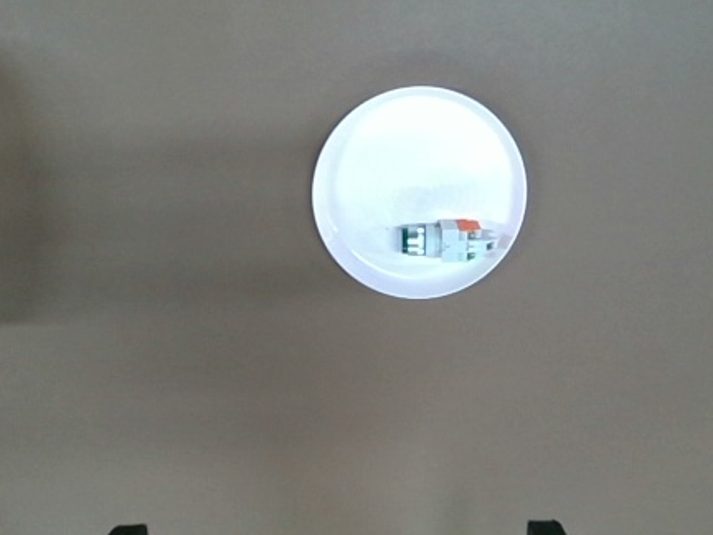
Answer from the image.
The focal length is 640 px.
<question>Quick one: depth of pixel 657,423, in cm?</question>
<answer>Its depth is about 62.6 cm.</answer>
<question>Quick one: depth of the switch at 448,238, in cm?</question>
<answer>Its depth is about 54.2 cm.</answer>
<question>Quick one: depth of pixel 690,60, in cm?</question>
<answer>Its depth is about 52.3 cm.</answer>
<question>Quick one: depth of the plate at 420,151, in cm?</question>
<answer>Its depth is about 55.5 cm.</answer>
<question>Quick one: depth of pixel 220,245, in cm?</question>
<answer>Its depth is about 59.4 cm.</answer>
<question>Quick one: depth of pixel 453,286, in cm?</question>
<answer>Its depth is about 57.6 cm.</answer>
